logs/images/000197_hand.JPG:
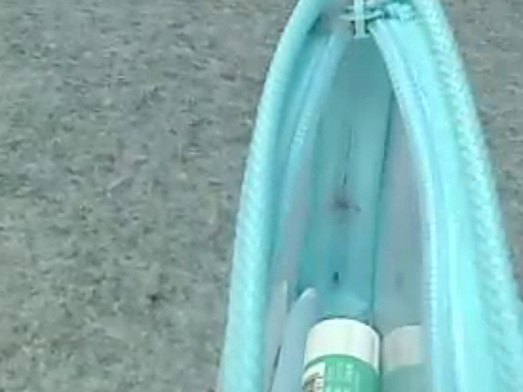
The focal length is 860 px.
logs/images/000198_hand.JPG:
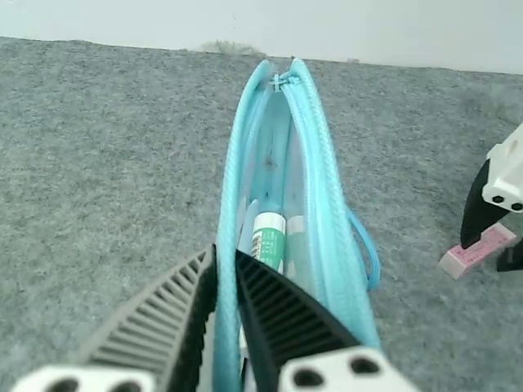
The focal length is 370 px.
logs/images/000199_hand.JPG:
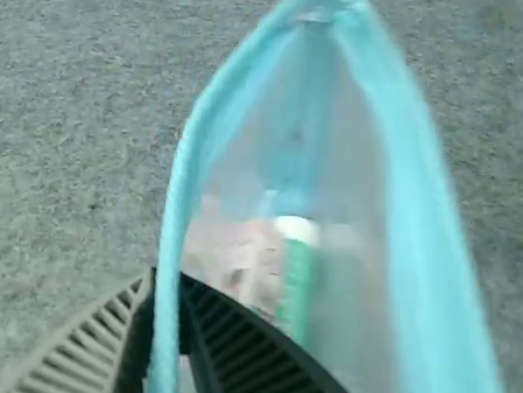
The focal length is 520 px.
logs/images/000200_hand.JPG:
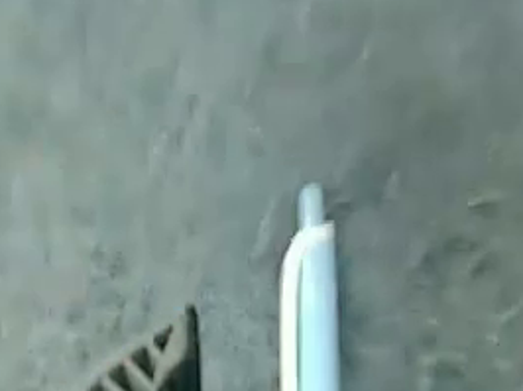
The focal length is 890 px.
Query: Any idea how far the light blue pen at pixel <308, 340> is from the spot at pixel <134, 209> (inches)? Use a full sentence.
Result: In the real scene, the light blue pen at pixel <308, 340> and the spot at pixel <134, 209> are separated by 2.0 inches, point to point.
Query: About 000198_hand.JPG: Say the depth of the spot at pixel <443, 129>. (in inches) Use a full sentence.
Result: The spot at pixel <443, 129> appears at a camera distance of 19.0 inches.
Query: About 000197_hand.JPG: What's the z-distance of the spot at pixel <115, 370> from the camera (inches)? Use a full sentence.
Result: Judging by eye, the spot at pixel <115, 370> is 13.7 inches from the camera.
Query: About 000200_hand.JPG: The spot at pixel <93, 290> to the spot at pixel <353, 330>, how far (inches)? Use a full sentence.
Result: Measured point to point, the spot at pixel <93, 290> and the spot at pixel <353, 330> are 2.4 inches apart.
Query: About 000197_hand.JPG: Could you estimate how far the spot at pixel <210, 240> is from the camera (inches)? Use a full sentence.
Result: The spot at pixel <210, 240> appears at a camera distance of 15.8 inches.
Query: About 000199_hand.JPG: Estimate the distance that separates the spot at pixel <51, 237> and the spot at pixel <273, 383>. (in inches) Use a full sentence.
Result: The estimated distance from the spot at pixel <273, 383> to the spot at pixel <51, 237> is 8.7 inches.
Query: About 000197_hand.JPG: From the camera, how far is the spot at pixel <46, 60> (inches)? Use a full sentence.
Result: The distance from the camera to the spot at pixel <46, 60> is 19.2 inches.
